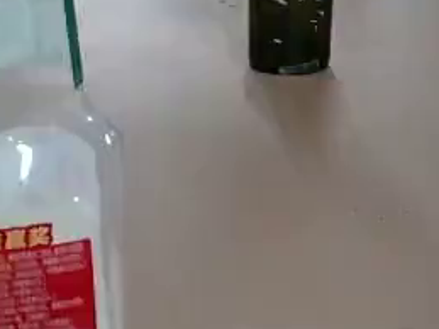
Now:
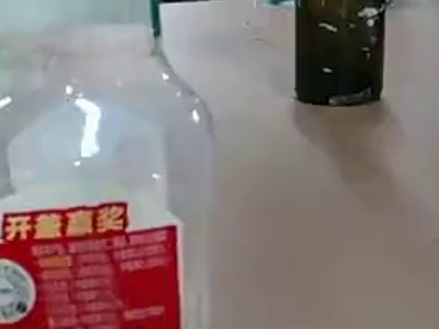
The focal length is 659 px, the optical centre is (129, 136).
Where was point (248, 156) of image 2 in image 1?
[199, 127]
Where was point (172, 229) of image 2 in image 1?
[87, 242]
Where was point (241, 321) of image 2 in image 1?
[178, 285]
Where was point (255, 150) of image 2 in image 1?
[206, 120]
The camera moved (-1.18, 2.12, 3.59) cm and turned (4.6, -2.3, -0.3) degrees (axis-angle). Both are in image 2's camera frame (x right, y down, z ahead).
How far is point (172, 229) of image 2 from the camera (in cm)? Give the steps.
Same point in image 1: (87, 242)
Lens distortion: small
Corrected for the turn = (87, 242) rotated by (-4.6, 2.3, 0.3) degrees = (112, 297)
Disparity in y = 297 - 229 = 68 px
Pixels from centre = 297 - 136 = 161 px
Depth = (focal length · move down - pixels from centre · move ahead) / disparity = (659 · 2.12 - 161 · 3.59) / 68 = (1397.08 - 577.99) / 68 = 819.09 / 68 = 12.0 cm
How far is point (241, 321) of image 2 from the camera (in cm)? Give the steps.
Same point in image 1: (178, 285)
Lens distortion: small
Corrected for the turn = (178, 285) rotated by (-4.6, 2.3, 0.3) degrees = (205, 343)
Disparity in x = 205 - 241 = -36 px
Pixels from centre = 205 - 129 = 76 px
Depth = (focal length · move right - pixels from centre · move ahead) / disparity = (659 · (-1.18) - 76 · 3.59) / (-36) = (-777.62 - 272.84) / (-36) = -1050.46 / (-36) = 29.2 cm
